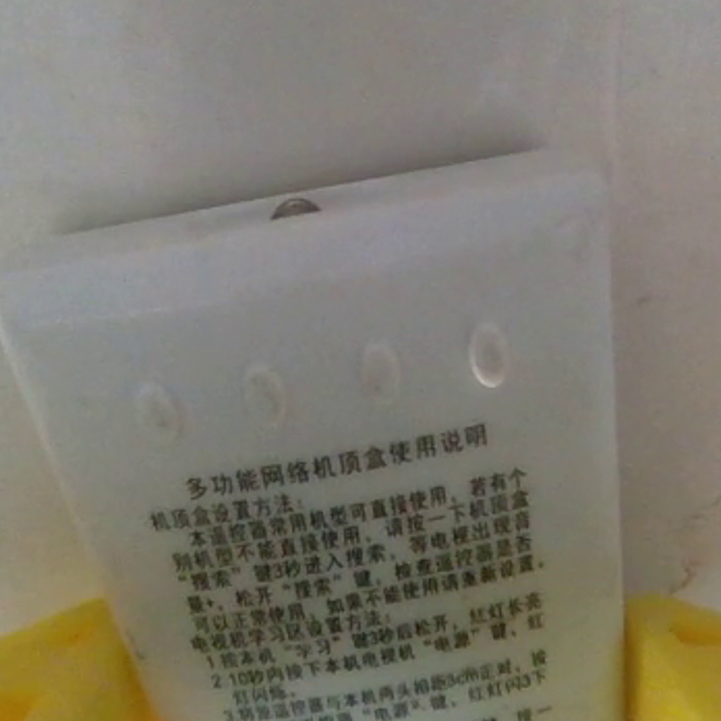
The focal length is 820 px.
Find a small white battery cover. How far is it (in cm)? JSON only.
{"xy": [322, 407], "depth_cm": 6.4}
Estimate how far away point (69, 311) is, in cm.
6.2
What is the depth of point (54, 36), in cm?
6.6
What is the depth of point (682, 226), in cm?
7.8
